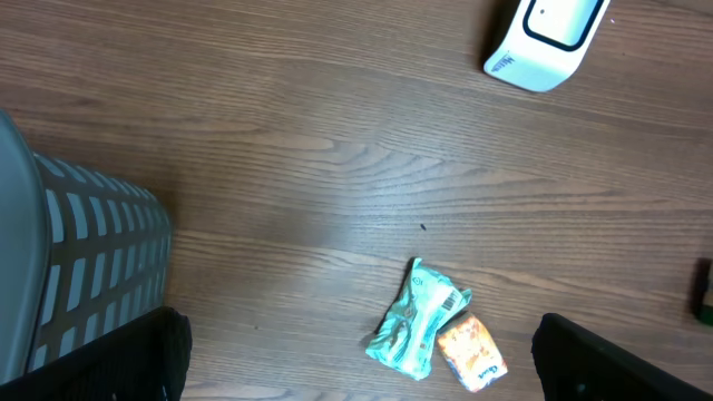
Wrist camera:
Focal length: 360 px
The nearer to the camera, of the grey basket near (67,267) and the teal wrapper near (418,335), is the grey basket.
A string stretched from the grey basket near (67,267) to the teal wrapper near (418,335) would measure 0.32 metres.
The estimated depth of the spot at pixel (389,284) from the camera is 0.42 metres.
